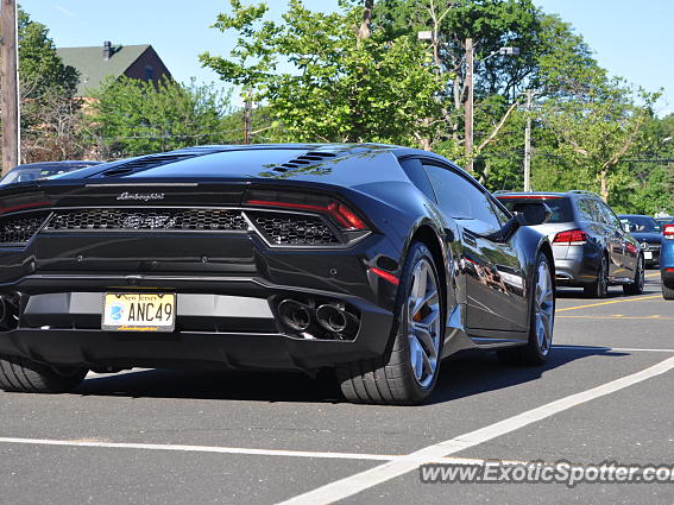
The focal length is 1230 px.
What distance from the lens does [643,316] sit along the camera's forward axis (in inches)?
553

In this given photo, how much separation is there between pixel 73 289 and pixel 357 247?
4.65 ft

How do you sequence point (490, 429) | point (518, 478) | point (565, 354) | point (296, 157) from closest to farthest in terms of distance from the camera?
point (518, 478) < point (490, 429) < point (296, 157) < point (565, 354)

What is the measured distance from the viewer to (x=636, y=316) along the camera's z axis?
1407 cm

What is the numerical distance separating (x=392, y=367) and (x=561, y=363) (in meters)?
3.03

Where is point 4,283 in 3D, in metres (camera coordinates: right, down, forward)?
(-1.67, 0.15, 6.16)

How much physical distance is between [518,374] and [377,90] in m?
25.7

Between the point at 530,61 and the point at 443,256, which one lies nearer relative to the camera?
the point at 443,256

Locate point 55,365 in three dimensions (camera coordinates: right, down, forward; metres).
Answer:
(-1.47, 0.59, 6.41)

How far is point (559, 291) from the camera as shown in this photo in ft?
69.0

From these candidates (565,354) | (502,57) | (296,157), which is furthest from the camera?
(502,57)

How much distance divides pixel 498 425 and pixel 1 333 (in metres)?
2.53

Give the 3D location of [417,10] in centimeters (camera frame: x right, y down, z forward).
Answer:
(421, -1263, 6429)

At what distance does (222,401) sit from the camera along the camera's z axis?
6.49 metres

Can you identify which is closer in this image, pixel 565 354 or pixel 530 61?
pixel 565 354

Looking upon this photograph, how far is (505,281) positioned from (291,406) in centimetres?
206

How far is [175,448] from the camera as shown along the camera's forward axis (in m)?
5.05

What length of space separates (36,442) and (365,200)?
6.24 ft

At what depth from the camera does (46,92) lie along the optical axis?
245 feet

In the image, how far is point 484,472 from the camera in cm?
459

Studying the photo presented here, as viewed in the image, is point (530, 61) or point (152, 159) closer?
point (152, 159)

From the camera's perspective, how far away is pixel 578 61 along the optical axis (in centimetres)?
7143

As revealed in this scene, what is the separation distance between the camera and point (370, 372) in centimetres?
610
